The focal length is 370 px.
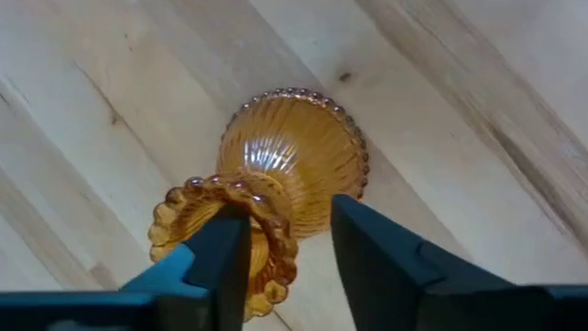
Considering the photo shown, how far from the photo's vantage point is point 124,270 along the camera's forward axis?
0.213 metres

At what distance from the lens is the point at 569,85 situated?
14.6 centimetres

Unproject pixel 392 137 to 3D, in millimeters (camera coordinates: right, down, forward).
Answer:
(42, -12, 164)

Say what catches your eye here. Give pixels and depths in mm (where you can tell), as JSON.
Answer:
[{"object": "amber holder", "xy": [277, 181]}, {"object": "counter", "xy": [71, 84], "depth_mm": 188}]

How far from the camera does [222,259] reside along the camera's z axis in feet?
0.223

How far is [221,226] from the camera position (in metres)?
0.082

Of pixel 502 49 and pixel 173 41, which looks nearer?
pixel 502 49

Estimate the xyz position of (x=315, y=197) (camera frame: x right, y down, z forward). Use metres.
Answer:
(0.007, 0.011, 0.132)

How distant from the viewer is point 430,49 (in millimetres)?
151

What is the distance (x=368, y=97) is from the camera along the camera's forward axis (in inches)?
6.33

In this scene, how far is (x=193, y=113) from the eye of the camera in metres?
0.178

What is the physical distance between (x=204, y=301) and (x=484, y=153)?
14.1cm

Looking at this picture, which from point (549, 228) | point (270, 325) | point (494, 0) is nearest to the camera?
point (494, 0)

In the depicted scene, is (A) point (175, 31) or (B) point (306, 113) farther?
(A) point (175, 31)

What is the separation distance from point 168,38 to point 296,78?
0.065 m

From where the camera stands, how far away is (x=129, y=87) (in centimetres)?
18.2

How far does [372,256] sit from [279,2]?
0.119 meters

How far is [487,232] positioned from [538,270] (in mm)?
26
